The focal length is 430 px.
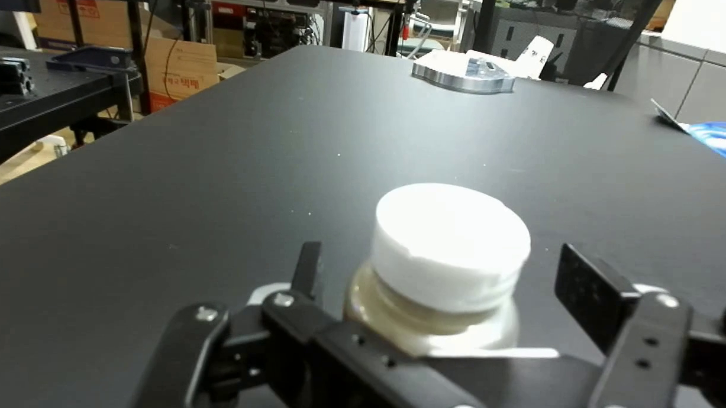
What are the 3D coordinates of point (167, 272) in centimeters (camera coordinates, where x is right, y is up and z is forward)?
(-10.9, -3.8, 24.3)

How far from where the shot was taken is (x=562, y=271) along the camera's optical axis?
157 mm

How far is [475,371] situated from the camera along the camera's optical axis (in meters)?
0.091

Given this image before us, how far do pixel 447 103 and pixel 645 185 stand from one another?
0.962 feet

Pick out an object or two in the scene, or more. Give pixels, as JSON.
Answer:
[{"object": "cap", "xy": [452, 248]}]

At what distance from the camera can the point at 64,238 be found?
0.259 meters

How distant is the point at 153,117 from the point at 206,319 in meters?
0.412

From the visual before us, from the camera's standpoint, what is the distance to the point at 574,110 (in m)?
0.721

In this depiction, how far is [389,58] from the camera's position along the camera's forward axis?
93.7 centimetres

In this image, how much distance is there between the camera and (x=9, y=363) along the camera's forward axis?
180 millimetres

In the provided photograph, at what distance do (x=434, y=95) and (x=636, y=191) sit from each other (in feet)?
1.121

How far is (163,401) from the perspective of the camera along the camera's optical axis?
0.080 metres

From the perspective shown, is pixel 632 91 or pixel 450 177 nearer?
pixel 450 177

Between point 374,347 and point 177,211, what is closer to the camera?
point 374,347

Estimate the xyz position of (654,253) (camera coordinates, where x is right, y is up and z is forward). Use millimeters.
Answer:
(221, -38, 329)

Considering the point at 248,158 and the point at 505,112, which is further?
the point at 505,112

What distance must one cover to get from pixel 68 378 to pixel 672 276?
1.184ft

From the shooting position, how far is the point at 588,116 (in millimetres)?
700
